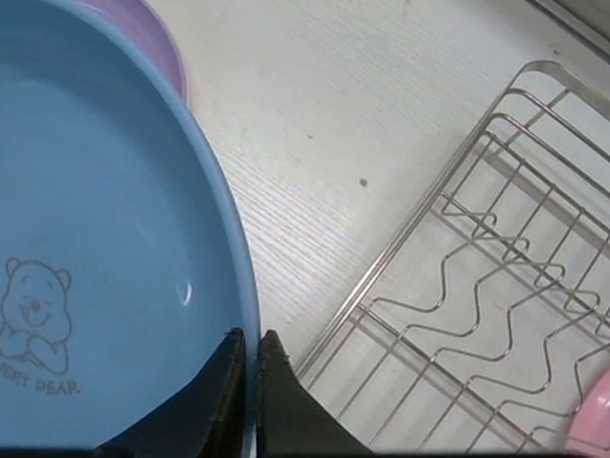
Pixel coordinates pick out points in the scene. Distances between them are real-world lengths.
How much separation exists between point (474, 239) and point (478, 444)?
15.7 cm

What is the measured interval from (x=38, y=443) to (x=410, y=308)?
1.052 ft

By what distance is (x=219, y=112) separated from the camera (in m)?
0.479

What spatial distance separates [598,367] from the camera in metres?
0.476

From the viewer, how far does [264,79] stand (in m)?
0.489

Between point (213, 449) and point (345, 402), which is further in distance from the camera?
point (345, 402)

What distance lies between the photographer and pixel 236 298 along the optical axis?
164mm

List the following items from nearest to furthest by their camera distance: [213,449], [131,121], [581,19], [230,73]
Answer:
[213,449]
[131,121]
[230,73]
[581,19]

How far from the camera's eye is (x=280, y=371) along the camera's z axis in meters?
0.112

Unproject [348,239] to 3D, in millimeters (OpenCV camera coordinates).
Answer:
(33, 9, 472)

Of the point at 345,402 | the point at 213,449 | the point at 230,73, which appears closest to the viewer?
the point at 213,449

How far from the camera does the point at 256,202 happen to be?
18.44 inches

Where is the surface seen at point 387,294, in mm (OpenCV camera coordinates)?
(63, 50, 467)

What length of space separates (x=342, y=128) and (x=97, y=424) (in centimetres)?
34.9

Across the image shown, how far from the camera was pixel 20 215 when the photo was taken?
0.196m

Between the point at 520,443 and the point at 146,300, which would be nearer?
the point at 146,300

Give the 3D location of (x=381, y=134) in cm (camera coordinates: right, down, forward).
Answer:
(6.0, -7.4, 49.3)

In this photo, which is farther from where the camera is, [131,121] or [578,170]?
[578,170]

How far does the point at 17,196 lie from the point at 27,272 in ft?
0.082

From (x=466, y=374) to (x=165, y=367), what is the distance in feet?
1.104

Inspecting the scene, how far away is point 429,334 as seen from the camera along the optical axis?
1.525ft

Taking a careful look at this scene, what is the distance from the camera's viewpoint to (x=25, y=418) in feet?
0.638

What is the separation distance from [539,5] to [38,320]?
49.8cm
